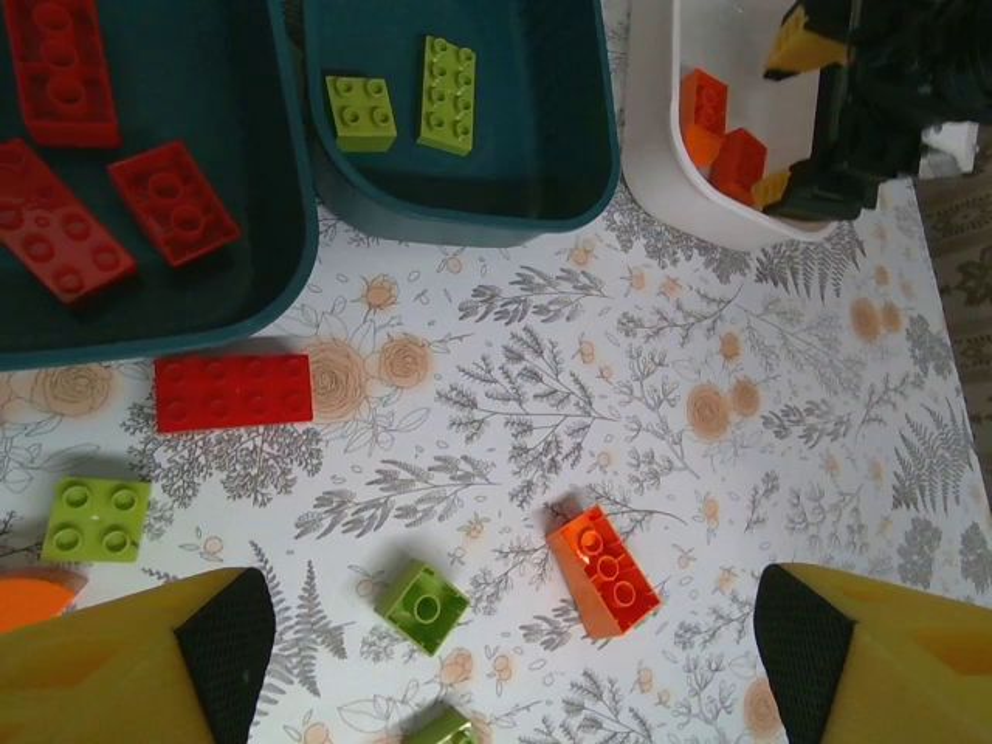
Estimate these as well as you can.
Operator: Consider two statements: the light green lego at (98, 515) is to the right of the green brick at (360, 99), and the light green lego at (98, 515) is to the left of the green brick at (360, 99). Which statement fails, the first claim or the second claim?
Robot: The first claim.
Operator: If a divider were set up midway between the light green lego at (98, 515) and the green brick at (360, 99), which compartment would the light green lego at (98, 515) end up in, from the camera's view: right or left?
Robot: Left.
